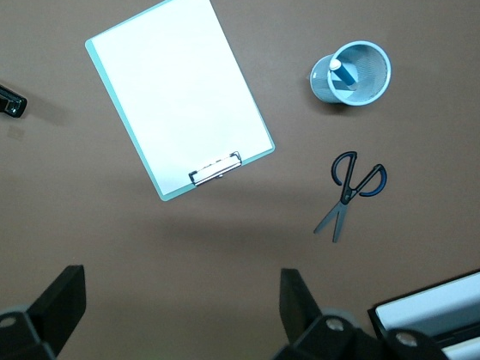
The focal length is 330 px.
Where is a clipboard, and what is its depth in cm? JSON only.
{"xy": [169, 72], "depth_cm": 56.8}
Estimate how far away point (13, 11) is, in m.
0.57
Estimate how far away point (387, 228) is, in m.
0.58
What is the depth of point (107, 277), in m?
0.61
